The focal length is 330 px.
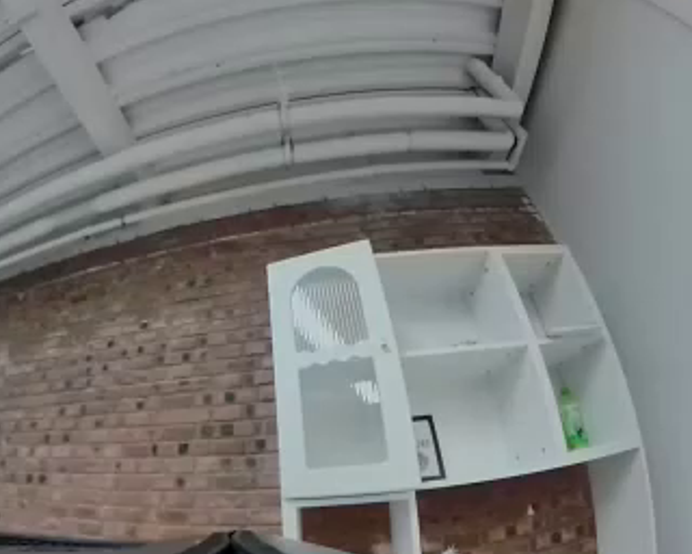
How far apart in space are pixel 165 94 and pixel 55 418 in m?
1.56

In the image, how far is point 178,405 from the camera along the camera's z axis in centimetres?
97.5

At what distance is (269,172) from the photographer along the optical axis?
146.9cm

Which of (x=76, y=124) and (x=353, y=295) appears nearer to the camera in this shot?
(x=353, y=295)

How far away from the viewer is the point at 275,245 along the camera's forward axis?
144.5 centimetres

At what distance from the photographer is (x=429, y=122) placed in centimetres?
162.5

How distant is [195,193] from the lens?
1433 mm

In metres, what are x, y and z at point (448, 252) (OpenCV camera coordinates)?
(0.306, -0.079, 1.045)

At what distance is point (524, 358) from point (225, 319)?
3.293ft

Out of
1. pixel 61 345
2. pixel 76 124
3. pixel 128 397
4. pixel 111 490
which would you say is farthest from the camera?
pixel 76 124

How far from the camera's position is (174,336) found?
3.754 ft

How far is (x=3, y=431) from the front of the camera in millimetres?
790

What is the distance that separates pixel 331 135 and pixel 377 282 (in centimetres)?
88.4

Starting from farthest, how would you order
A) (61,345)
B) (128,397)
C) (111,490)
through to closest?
1. (61,345)
2. (128,397)
3. (111,490)

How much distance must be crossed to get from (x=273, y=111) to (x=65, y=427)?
1.50m

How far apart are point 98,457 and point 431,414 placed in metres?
1.18

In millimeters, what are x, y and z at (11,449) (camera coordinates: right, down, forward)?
(-1374, 656, 754)

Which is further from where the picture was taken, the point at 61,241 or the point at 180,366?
the point at 61,241

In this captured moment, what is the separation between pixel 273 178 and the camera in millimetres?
1483

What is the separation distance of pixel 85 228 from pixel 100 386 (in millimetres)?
834

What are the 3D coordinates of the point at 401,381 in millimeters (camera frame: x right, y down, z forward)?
(137, 237, 766)

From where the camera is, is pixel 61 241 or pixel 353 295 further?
pixel 61 241

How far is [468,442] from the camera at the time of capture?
932 millimetres
